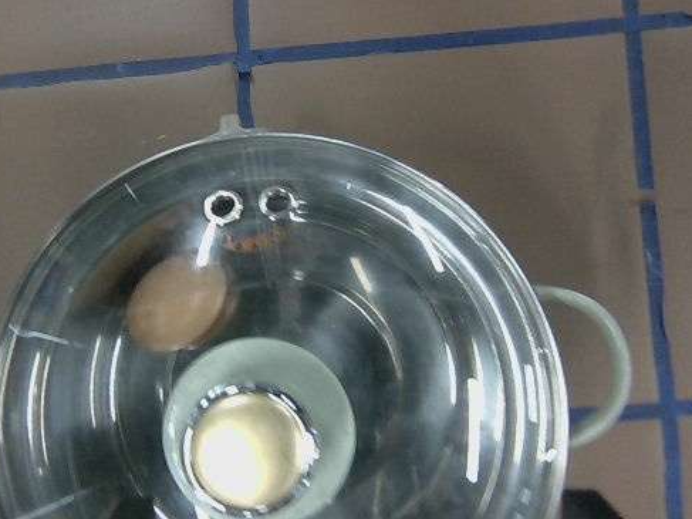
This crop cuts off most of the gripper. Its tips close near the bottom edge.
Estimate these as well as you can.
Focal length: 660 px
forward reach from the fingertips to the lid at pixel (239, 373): 2.6in
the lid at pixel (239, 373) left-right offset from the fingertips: 1.3in to the left
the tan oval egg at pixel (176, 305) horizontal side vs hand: left
